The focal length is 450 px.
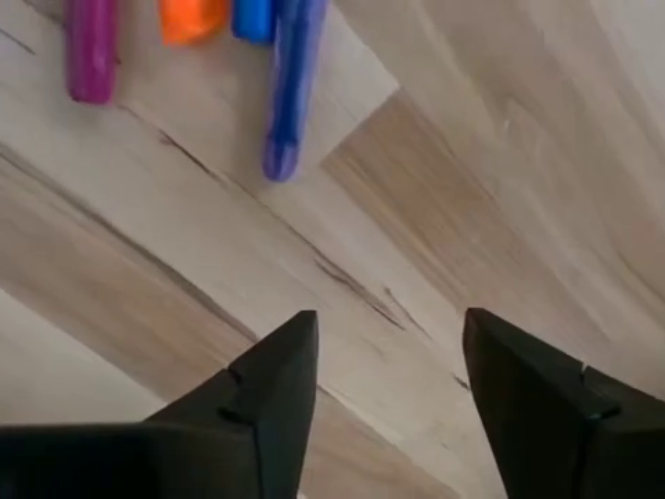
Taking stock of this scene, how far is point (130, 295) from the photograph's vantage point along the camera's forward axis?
0.153 meters

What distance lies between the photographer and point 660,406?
0.060 meters

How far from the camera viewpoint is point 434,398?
0.172 m

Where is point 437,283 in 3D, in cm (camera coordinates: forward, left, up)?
(15.3, -3.6, -1.2)

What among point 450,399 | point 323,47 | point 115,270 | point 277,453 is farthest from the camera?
point 450,399

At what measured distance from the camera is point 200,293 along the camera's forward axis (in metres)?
0.153

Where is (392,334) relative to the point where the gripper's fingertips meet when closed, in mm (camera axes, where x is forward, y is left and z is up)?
(52, -6, -11)

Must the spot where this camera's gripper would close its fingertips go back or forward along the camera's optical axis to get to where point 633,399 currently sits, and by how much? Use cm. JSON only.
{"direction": "back", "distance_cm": 4.7}

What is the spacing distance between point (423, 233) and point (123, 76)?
9.9cm

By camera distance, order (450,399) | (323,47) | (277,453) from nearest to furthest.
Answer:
(277,453) < (323,47) < (450,399)

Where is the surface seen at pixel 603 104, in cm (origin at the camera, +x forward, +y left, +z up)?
(13.0, -8.1, 4.3)

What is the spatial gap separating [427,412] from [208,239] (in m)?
0.106

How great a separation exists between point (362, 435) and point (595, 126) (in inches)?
5.46

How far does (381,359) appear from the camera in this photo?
6.49 inches

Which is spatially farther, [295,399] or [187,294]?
[187,294]

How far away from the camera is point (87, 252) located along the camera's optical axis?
0.482 ft

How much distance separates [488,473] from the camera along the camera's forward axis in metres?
0.189

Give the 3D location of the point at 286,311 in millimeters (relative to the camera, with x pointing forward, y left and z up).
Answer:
(156, 16, -21)

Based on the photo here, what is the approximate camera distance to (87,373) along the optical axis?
6.50 inches

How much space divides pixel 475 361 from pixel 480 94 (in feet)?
0.255

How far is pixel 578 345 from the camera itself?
16.4 centimetres

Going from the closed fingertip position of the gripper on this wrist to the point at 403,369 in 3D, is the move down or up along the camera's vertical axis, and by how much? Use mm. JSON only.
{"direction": "down", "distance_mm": 26}

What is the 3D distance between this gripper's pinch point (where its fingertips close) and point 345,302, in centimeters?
4.8

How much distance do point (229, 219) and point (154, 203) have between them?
0.023 m

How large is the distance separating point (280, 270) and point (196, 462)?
0.107 metres

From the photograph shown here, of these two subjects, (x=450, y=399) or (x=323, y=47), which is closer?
(x=323, y=47)

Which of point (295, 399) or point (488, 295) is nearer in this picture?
point (295, 399)
